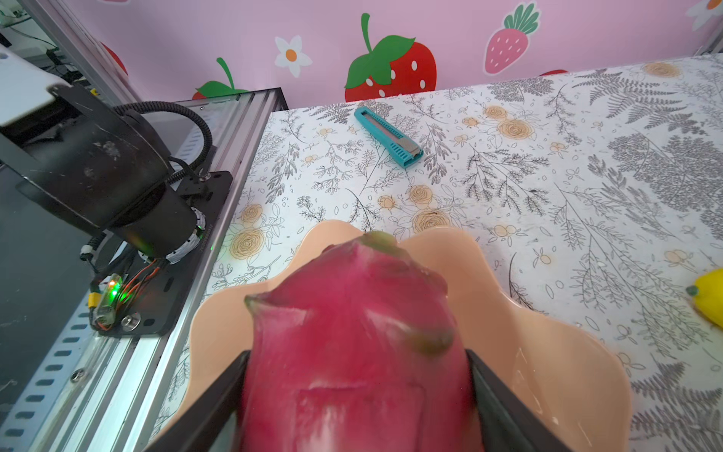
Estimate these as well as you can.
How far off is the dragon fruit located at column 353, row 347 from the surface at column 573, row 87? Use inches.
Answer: 18.8 in
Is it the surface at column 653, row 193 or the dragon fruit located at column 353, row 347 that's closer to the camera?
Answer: the dragon fruit located at column 353, row 347
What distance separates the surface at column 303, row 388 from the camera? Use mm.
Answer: 63 mm
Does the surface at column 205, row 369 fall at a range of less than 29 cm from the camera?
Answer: yep
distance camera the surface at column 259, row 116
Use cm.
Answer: 43.5 cm
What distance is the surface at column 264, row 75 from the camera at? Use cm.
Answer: 46.2 cm
